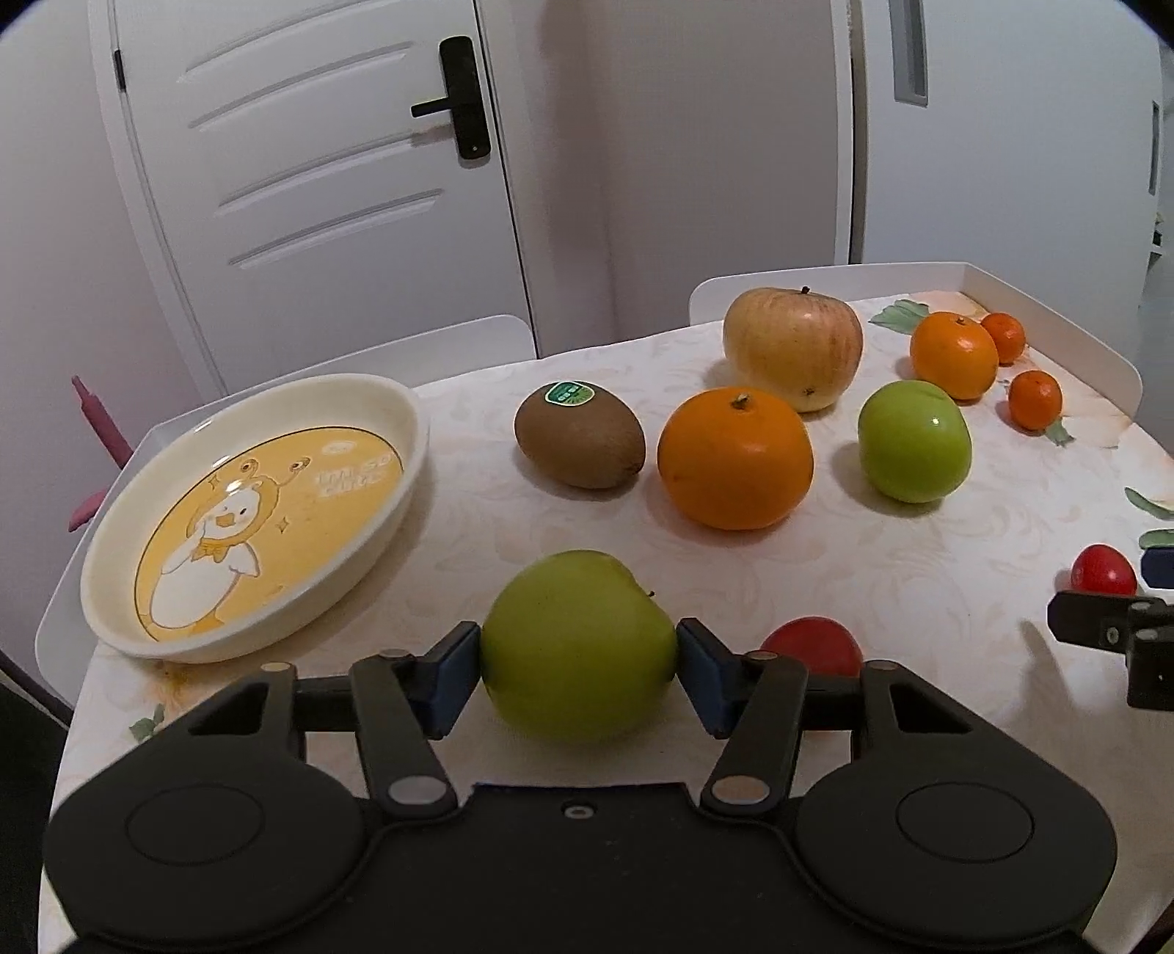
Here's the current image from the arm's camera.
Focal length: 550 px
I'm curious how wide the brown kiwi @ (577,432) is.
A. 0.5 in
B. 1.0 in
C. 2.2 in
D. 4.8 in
C

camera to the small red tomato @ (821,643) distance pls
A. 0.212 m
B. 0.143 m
B

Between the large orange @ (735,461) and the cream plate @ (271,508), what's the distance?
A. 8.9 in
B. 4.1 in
A

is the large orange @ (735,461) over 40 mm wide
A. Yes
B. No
A

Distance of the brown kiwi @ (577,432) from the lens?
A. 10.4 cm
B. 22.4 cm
B

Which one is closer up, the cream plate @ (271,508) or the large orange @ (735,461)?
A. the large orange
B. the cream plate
A

